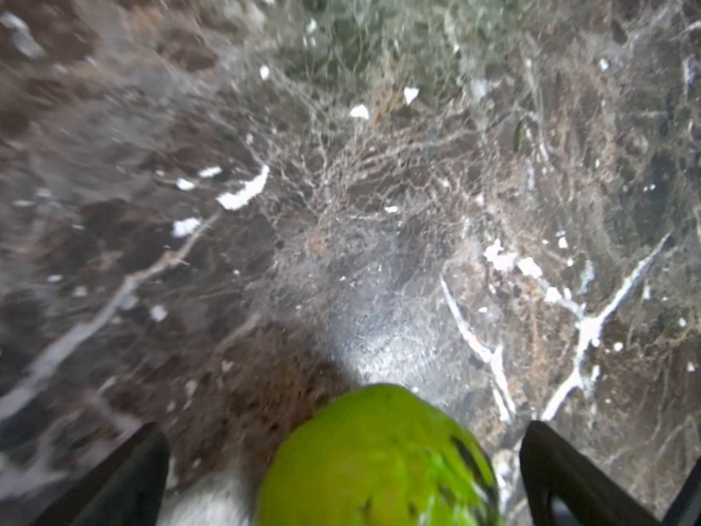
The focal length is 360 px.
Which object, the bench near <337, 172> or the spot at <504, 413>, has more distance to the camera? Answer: It's the spot at <504, 413>.
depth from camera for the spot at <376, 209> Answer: It's about 5.9 in away.
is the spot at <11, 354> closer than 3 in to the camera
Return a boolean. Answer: false
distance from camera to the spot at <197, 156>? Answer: Its depth is about 4.8 in.
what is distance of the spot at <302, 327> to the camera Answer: It's 5.3 in away.
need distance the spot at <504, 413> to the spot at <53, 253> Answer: Estimated: 7.3 in.
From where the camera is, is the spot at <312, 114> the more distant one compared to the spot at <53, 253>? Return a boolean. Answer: true
